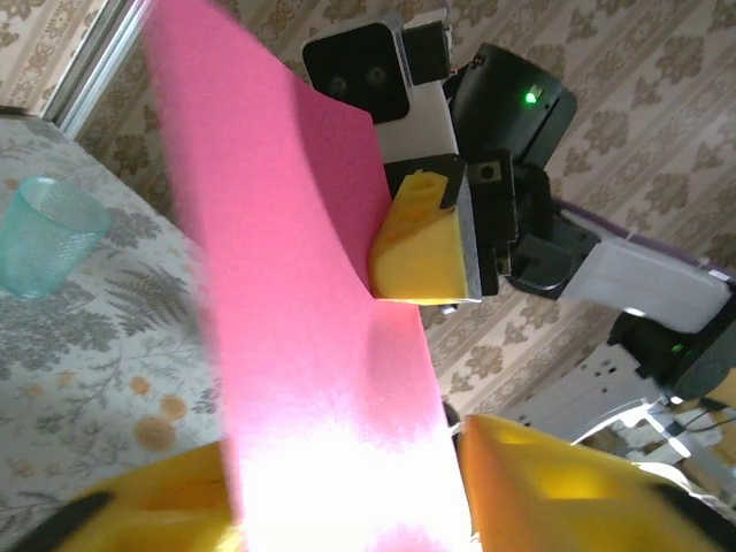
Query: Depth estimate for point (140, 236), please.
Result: roughly 63.8 centimeters
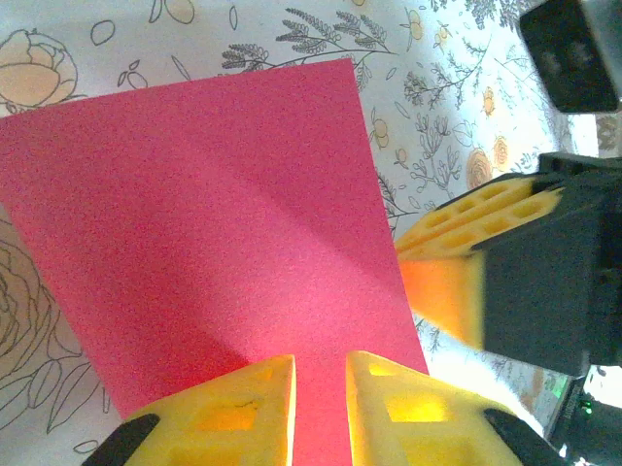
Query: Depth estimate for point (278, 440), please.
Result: roughly 6.1 centimeters
